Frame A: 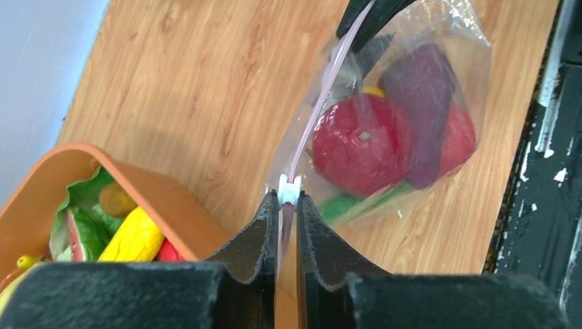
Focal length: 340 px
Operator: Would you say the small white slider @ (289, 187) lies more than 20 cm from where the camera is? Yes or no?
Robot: No.
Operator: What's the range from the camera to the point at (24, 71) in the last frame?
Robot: Depth: 55.1 cm.
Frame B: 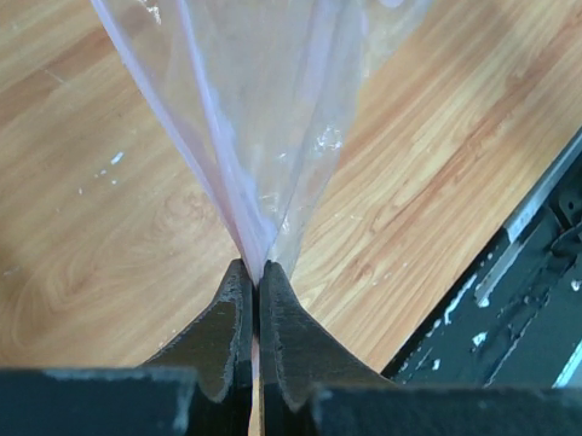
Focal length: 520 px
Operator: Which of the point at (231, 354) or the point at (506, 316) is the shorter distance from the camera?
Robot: The point at (231, 354) sits closer.
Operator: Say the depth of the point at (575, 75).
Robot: The point at (575, 75) sits about 46.0 cm away.
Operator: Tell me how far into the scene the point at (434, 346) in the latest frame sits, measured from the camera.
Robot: 37.3 cm from the camera.
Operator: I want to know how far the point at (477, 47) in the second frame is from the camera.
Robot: Estimated at 40.8 cm.
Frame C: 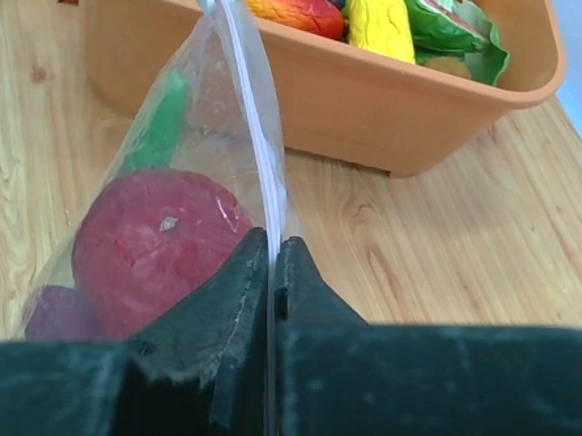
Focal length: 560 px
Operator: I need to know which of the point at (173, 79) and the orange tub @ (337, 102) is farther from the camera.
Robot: The orange tub @ (337, 102) is deeper.
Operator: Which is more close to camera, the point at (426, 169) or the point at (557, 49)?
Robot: The point at (557, 49), by the look of it.
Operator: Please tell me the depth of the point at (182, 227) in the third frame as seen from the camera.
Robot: Close to 20.3 cm.
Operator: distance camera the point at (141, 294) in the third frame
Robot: I'd estimate 19.7 cm.
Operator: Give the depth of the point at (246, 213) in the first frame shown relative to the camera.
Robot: Somewhere near 47.2 cm.
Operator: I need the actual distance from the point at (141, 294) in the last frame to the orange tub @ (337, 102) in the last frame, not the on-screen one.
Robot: approx 25.5 cm
